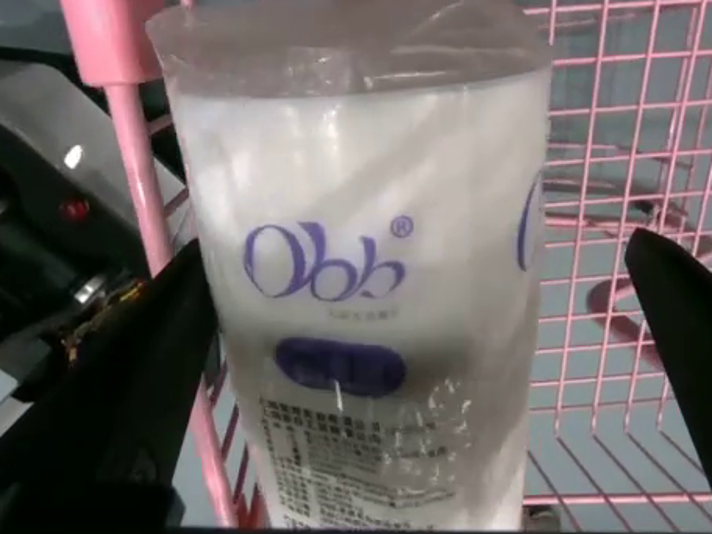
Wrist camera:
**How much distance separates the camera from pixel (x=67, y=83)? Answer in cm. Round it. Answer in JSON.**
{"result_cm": 58}

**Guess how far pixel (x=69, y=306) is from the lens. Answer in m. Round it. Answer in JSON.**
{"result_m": 0.74}

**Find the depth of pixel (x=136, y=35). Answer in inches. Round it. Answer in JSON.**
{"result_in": 5}

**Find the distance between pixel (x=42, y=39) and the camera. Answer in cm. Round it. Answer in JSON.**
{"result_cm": 76}

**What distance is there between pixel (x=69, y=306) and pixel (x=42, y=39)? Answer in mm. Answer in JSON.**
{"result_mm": 386}

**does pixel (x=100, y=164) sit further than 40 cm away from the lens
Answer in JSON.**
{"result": true}

